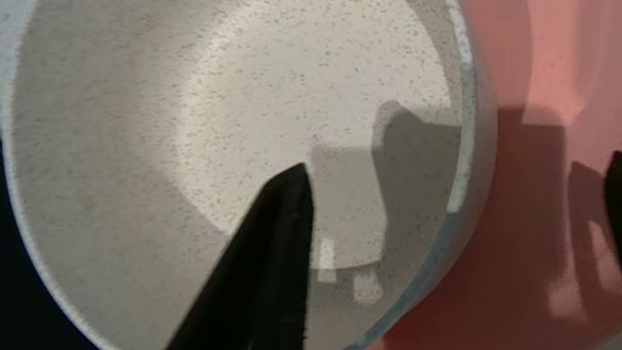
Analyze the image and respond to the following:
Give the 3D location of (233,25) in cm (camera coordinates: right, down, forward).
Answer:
(-2.2, -4.3, 19.3)

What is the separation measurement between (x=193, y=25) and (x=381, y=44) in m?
0.056

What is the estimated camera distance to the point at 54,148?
0.592 ft

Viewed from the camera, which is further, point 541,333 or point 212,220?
point 212,220

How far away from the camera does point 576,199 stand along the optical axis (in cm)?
14.9

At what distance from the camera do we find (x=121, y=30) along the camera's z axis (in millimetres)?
184

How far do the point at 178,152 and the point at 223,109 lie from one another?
1.9cm

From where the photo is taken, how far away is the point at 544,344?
0.139 m

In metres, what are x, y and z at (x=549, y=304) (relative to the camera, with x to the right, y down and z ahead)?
(0.058, 0.031, 0.146)

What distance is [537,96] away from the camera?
0.156m

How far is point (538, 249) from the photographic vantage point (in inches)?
5.98

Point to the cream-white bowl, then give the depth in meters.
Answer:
(215, 100), 0.199 meters

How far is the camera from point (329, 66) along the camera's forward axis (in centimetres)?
18.3

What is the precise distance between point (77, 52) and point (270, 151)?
0.057 metres

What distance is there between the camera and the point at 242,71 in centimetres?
19.5

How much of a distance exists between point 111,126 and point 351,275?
8.0 cm

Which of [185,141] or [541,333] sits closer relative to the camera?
[541,333]
